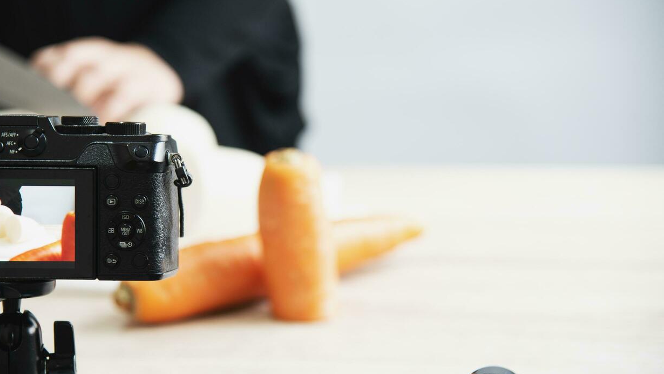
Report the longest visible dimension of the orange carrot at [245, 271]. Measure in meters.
0.205
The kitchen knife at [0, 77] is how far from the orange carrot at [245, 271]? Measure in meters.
0.386
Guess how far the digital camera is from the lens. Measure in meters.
0.525
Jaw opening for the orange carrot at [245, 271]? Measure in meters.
0.041
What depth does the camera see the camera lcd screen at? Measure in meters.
0.529
